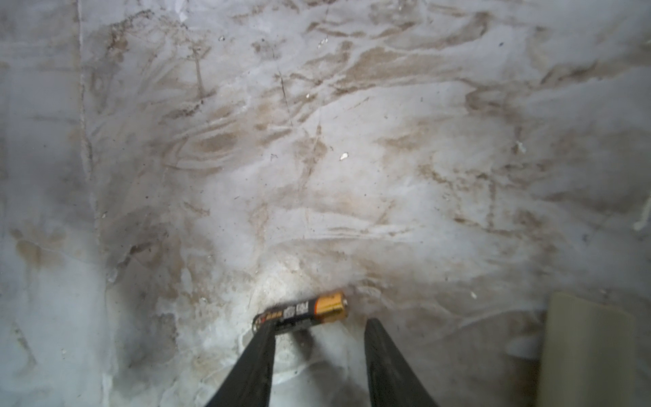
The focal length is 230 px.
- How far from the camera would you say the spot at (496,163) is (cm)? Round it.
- around 9 centimeters
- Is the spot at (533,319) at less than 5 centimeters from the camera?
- no
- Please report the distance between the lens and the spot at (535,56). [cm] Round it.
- around 9 centimeters
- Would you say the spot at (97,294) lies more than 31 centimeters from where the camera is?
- no
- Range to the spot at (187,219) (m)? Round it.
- around 0.13 meters
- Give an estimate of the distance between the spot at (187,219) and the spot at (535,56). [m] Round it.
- around 0.18 meters
